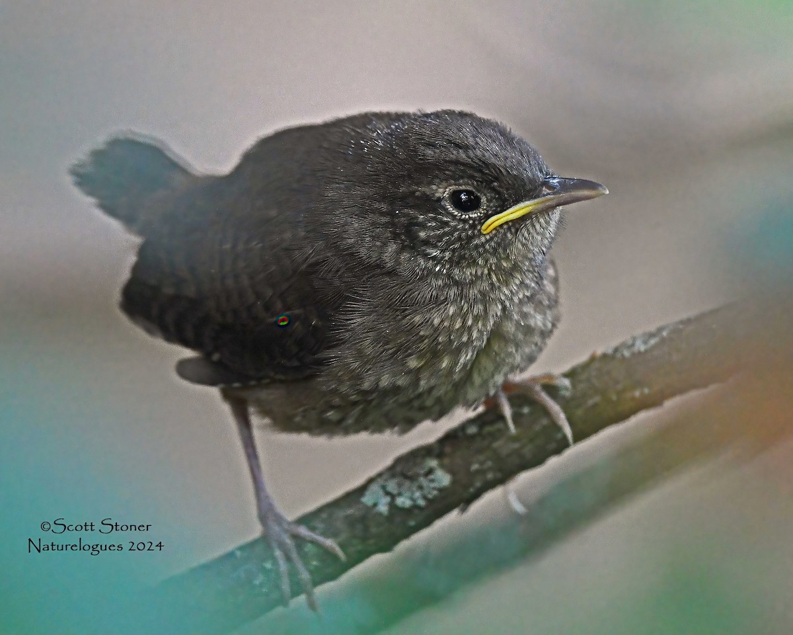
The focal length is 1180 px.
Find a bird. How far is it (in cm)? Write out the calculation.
Pixel: (343, 276)
Endpoints: (129, 276), (554, 272)
Size in pixels = √((554 − 129)² + (276 − 272)²) = 425 px
Real size ≈ 4.8 cm
Distance from the camera = focal length × real size / size in pixels = 1180 × 4.8 / 425 = 13.3 cm
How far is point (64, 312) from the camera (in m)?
0.121
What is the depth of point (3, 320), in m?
0.121
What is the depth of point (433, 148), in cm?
12.4
